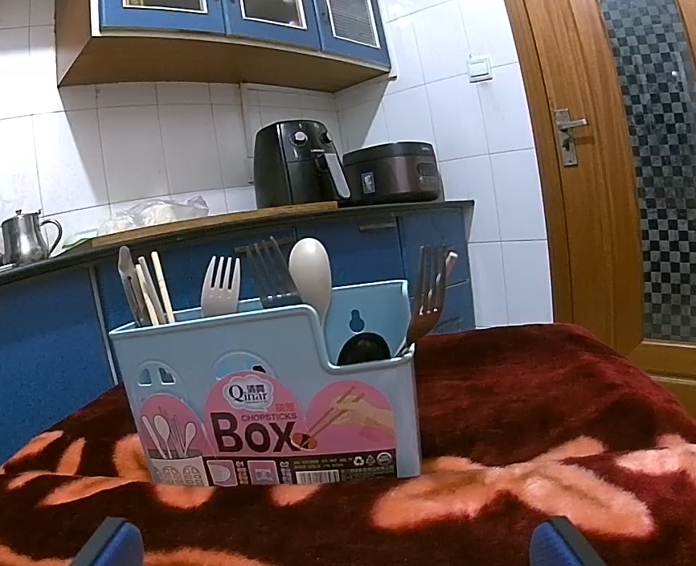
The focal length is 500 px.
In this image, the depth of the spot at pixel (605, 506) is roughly 19.6 cm.
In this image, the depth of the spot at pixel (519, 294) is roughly 159.4 cm.
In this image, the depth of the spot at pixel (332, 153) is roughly 137.0 cm.
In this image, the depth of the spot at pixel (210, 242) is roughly 92.9 cm.
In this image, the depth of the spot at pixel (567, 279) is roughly 146.5 cm.
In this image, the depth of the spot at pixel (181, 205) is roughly 115.2 cm.
